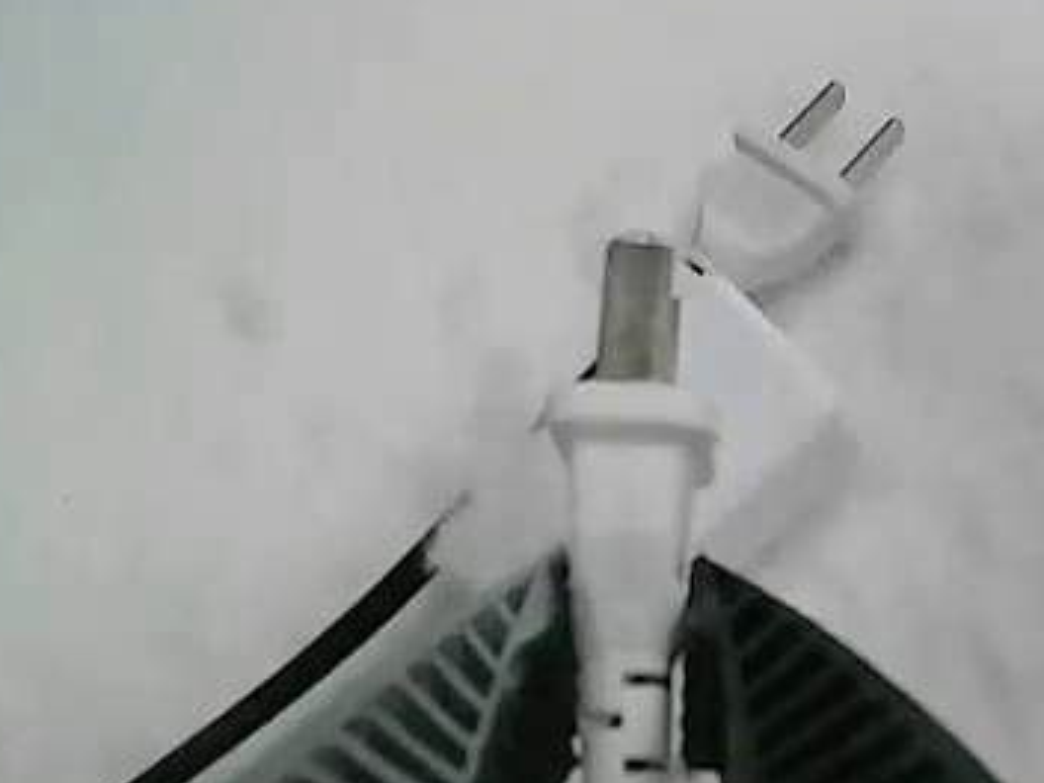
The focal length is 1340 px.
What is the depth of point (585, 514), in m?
0.124
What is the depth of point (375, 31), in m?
0.263
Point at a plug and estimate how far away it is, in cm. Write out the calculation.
Pixel: (775, 212)
Edge pixels: (737, 147), (854, 228)
Size in the image = sqrt((854 - 737)**2 + (228 - 147)**2) = 142 px
Physical size ~ 2.3 cm
Distance from the camera = focal length * physical size / size in the image = 1340 * 2.3 / 142 = 21.7 cm
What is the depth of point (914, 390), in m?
0.195
